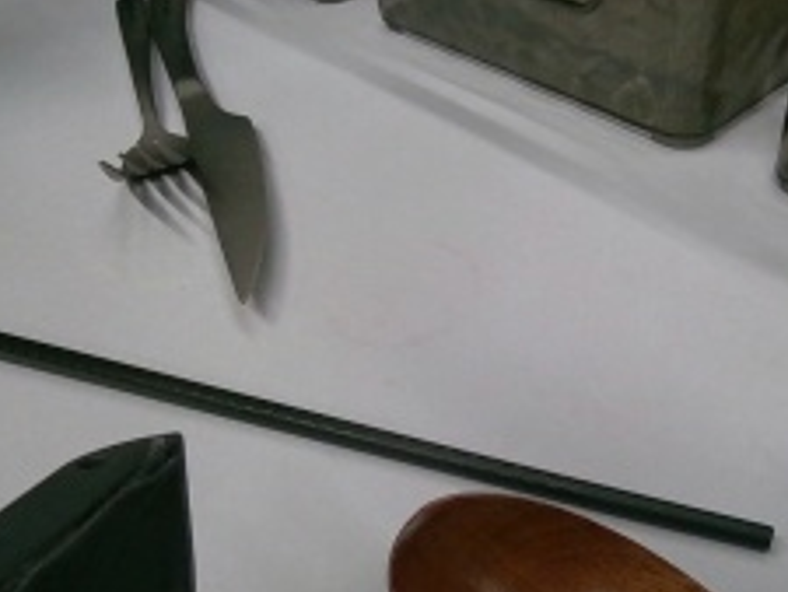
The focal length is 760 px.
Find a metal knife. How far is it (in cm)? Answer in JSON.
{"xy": [225, 166], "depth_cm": 22.9}
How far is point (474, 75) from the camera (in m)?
0.26
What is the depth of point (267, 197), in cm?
22.4
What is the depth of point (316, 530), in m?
0.15
